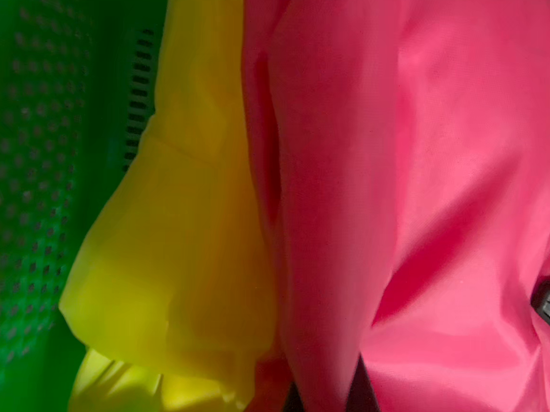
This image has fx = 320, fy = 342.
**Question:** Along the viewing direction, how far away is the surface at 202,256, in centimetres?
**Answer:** 13.6 cm

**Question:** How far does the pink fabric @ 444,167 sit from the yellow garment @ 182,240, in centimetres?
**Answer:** 10.1 cm

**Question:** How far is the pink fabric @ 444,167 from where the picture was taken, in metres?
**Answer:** 0.089 m

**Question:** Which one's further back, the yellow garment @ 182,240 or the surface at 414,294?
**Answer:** the yellow garment @ 182,240

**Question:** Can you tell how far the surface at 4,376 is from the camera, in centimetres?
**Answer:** 12.2 cm

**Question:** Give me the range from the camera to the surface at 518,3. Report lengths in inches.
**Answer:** 3.2 in

